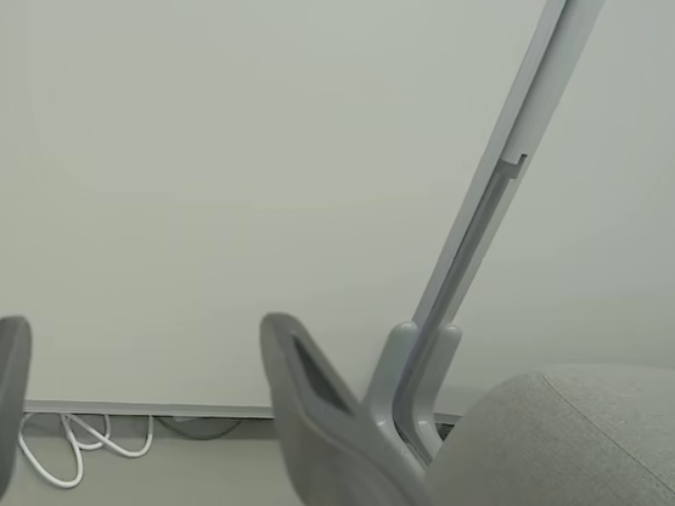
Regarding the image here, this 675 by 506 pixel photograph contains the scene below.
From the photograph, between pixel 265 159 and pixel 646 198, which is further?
pixel 646 198

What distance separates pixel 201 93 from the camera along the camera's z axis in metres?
0.653

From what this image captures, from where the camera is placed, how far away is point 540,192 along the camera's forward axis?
92.2cm

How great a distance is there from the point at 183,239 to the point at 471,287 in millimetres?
452

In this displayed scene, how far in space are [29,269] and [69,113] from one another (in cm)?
19.3

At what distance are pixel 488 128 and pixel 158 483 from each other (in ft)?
2.102

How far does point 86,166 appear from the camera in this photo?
62.5 centimetres

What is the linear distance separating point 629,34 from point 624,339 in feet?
1.673

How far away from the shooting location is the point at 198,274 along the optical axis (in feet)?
2.445

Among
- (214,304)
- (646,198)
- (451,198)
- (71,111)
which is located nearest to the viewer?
(71,111)

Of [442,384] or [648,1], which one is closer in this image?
[648,1]

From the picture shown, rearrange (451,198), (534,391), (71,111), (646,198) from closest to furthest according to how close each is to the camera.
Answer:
(71,111)
(534,391)
(451,198)
(646,198)

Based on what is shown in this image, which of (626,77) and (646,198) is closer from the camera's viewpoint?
(626,77)

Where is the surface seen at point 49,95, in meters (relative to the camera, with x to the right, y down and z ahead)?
(-0.295, -0.169, 0.577)

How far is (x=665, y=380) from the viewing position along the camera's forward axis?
2.257 feet

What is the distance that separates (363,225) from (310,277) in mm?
96

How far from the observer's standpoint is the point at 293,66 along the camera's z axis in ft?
2.260

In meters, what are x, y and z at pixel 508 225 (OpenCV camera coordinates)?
(0.232, -0.037, 0.927)

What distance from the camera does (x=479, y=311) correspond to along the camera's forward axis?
0.986m

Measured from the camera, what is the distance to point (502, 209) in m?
0.905

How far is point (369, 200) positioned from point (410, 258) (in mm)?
120

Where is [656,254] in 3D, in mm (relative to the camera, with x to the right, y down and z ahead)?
(474, 6, 1059)

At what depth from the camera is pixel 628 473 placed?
1.798ft
